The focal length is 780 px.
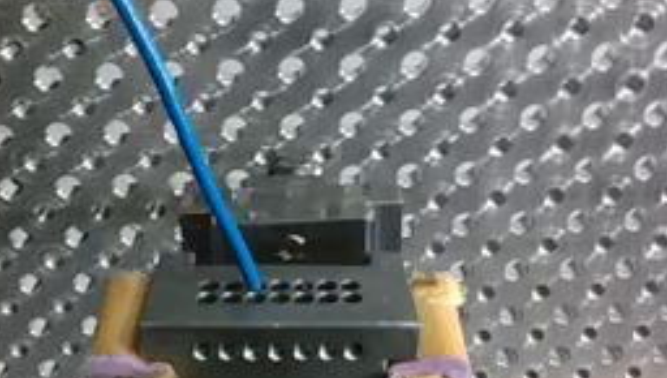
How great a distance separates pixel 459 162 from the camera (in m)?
0.273

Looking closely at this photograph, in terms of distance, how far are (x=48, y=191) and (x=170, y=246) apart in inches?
1.86

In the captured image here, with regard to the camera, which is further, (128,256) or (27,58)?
(128,256)

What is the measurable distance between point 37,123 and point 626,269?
0.713ft

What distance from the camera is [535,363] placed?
1.033 feet

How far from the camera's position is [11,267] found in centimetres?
28.2

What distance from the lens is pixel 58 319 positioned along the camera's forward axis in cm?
29.4

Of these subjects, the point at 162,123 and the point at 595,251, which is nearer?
the point at 162,123

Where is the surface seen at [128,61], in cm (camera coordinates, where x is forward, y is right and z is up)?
(24.9, -6.6, 4.1)

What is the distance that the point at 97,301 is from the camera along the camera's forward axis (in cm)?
29.1

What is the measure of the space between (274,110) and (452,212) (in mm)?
73

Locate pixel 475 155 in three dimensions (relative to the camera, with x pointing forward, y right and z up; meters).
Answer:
(0.272, 0.048, 0.012)

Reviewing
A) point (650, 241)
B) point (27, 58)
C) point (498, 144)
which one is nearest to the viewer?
point (27, 58)

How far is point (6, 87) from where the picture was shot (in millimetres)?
251

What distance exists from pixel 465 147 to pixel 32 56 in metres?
0.146

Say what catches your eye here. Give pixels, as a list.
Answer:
- dark connector (277, 316)

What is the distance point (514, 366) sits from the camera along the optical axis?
0.315m

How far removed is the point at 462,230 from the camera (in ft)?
0.942
